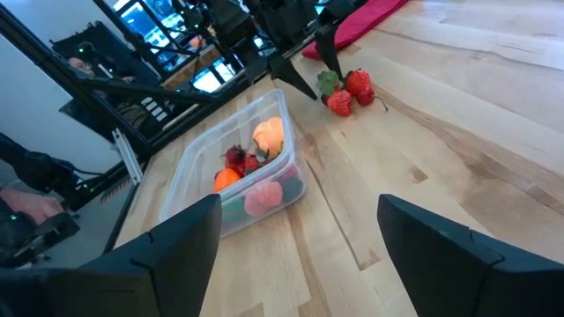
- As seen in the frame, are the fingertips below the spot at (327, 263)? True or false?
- False.
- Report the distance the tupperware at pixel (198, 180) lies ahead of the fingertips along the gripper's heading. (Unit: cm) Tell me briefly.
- 28.4 centimetres along the approach axis.
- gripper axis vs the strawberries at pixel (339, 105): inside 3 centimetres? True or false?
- false
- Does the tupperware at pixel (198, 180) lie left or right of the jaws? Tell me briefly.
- From what I can see, left.
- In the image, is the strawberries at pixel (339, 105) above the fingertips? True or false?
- True.
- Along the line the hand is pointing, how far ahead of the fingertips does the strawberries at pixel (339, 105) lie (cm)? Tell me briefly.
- I'd say 27.1 centimetres.
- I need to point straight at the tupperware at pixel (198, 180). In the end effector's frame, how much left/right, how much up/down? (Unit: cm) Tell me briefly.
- Shift 13.2 centimetres left and 12.1 centimetres down.
